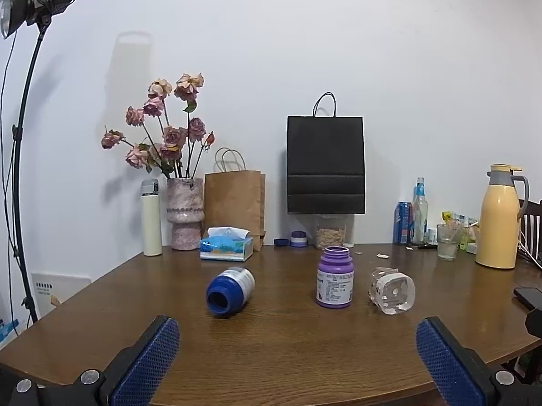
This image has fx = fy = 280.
If the purple jar were pushed sideways until it fit snugly against the flower vase, which way would it travel in the photo, left or right?
Answer: Left
Exchanging the purple jar with the flower vase, does the purple jar travel toward the image's left or right side?
Answer: Left
